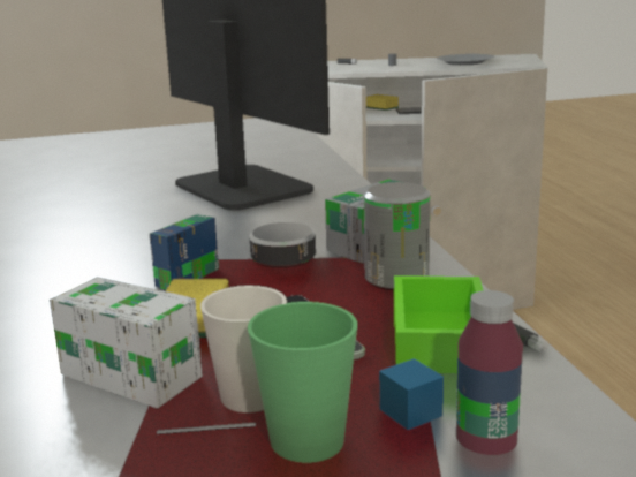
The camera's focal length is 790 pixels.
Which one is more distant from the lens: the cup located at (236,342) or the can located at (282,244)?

The can

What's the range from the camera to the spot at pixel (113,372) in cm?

69.6 centimeters

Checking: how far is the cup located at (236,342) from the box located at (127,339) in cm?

10.4 centimeters

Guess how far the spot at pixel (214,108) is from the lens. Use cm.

129.5 centimeters

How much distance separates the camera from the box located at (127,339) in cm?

67.2 centimeters

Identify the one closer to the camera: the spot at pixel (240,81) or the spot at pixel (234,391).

The spot at pixel (234,391)

